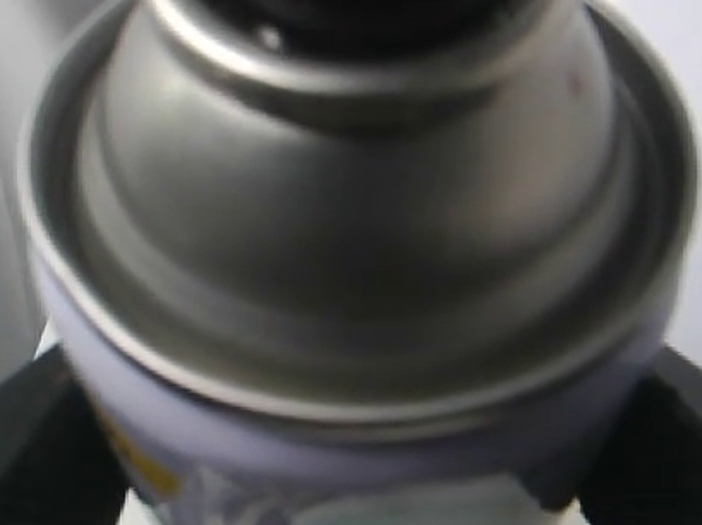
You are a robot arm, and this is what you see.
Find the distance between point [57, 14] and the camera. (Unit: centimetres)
70.4 cm.
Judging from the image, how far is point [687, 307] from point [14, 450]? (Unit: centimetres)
15.6 cm.
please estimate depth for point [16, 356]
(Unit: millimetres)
976 mm.
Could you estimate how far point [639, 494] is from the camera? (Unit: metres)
0.099 m.
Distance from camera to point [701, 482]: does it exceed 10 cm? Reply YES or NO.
NO.
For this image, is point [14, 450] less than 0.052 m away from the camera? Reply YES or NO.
NO.
